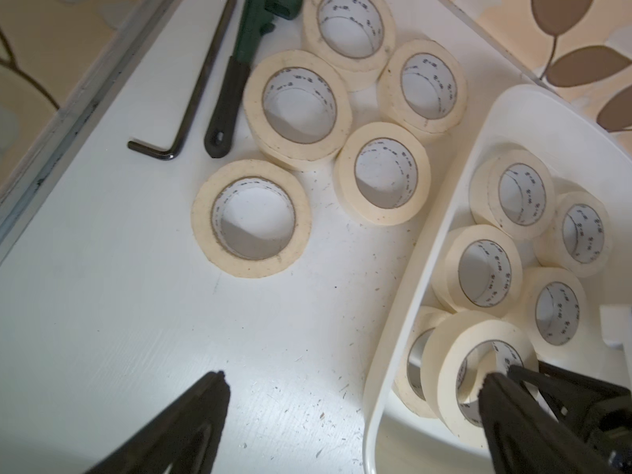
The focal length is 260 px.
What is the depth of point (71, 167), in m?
0.261
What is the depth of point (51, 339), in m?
0.249
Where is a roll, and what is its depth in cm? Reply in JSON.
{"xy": [381, 173], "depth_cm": 34.9}
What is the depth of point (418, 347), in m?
0.309
